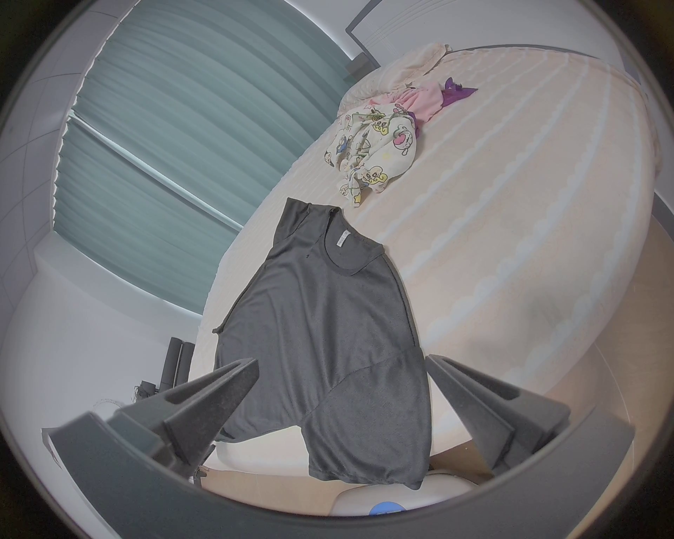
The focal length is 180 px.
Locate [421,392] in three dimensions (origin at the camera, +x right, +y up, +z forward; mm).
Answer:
(76, -111, 136)

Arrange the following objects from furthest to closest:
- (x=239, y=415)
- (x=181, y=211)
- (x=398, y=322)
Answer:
(x=181, y=211)
(x=239, y=415)
(x=398, y=322)

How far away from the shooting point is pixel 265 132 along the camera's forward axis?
47.30 inches

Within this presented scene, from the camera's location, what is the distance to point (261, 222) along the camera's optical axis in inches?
35.85

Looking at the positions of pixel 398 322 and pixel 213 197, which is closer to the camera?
pixel 398 322

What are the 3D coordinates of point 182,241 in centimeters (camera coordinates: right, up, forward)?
(-160.2, 29.0, 153.0)

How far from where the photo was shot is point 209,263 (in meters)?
1.793

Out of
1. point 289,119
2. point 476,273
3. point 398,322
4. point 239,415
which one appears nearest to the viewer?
point 476,273

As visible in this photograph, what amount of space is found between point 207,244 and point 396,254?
6.646ft

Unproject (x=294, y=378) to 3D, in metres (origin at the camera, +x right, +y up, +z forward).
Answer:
(-0.063, -0.162, 0.243)

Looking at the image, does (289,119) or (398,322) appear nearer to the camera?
(398,322)

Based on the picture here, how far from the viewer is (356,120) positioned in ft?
1.146

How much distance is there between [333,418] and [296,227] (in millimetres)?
424

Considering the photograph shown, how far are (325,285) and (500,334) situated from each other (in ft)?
0.788

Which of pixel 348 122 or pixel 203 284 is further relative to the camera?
pixel 203 284

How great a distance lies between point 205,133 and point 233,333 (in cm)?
158.0

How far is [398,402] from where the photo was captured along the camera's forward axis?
144 mm

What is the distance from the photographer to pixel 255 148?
1.257 meters

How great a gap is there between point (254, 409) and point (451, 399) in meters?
0.350

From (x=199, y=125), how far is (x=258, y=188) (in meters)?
0.748

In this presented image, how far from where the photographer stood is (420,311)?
0.176 m

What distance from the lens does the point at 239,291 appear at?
0.633 m

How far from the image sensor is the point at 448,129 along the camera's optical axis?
260 mm
